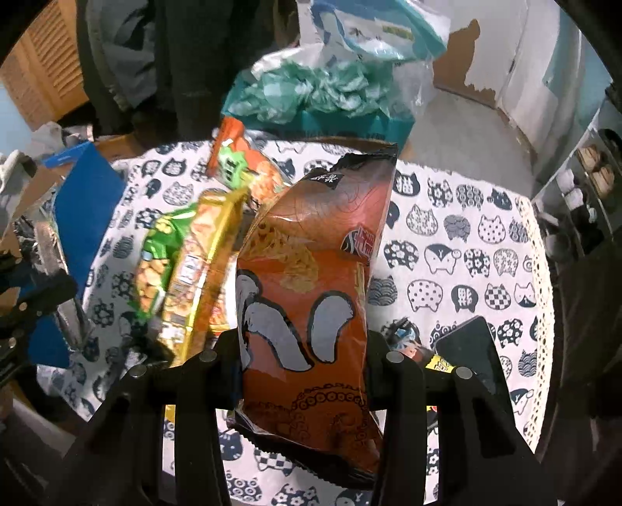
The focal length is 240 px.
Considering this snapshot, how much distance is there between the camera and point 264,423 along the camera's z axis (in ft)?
0.22

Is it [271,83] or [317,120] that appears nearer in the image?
[271,83]

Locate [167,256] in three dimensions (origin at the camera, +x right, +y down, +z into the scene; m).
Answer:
(-0.122, 0.004, 0.195)

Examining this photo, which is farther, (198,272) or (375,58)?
(375,58)

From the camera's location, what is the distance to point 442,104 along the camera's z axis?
1.01 meters

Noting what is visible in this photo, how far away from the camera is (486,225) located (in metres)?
0.24

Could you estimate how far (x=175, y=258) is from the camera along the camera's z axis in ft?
0.65

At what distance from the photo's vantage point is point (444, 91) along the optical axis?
1.07 metres

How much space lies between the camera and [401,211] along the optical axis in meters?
0.26

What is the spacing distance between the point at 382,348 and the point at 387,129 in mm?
407

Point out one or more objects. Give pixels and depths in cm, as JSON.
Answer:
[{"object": "yellow packet", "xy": [202, 265], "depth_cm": 17.9}, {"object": "orange chip bag", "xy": [307, 273], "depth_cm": 8.4}, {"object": "dark phone", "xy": [474, 358], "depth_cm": 18.1}, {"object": "green peanut bag", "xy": [156, 253], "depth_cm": 19.3}]

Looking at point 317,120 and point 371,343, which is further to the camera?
point 317,120

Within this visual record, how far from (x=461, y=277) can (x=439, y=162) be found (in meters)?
0.81

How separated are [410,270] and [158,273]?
0.25 m

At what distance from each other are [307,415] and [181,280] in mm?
159

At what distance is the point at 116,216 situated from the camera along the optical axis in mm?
279

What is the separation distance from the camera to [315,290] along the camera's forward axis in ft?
0.27

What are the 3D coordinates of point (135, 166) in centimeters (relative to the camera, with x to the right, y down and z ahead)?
(-27.3, -14.1, 30.8)
